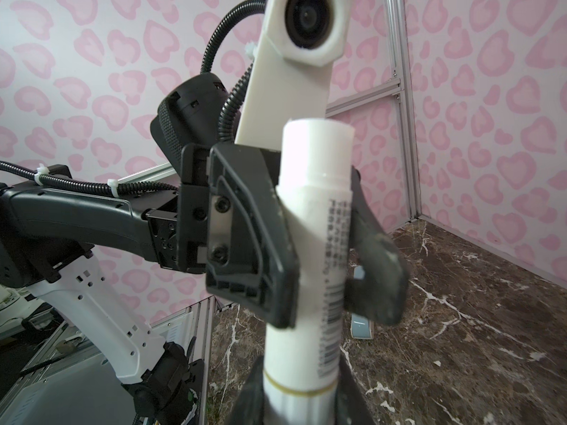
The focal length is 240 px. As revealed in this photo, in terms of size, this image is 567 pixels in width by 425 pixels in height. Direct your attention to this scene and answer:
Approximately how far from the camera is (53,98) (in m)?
0.548

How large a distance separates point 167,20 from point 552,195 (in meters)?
0.857

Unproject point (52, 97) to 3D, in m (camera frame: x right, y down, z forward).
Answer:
(-0.498, -0.234, 0.547)

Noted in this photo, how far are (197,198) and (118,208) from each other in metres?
0.168

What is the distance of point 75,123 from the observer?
56.9 cm

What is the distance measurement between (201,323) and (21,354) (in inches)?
29.93

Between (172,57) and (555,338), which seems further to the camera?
(172,57)

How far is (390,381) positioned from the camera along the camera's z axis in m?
0.390

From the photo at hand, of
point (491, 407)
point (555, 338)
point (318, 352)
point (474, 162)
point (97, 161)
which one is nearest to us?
point (318, 352)

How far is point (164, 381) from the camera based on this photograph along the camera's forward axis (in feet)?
1.317

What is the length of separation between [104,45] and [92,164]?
0.250 metres

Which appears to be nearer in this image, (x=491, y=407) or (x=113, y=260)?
(x=491, y=407)

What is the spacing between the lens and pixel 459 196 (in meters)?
0.625

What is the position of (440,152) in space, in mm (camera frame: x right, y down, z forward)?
(438, -157, 640)

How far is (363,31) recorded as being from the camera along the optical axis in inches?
24.77

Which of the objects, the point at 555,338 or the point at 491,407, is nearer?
the point at 491,407

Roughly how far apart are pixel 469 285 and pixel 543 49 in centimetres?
41.8

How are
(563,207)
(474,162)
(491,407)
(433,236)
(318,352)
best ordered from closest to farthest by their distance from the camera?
(318,352)
(491,407)
(563,207)
(474,162)
(433,236)

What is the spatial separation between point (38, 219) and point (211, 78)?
24.3cm

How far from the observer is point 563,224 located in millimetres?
417

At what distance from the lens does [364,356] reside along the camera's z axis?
44.0 cm

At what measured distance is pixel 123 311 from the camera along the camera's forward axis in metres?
0.384

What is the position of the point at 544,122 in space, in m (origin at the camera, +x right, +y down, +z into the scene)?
(0.467, -0.150, 0.399)
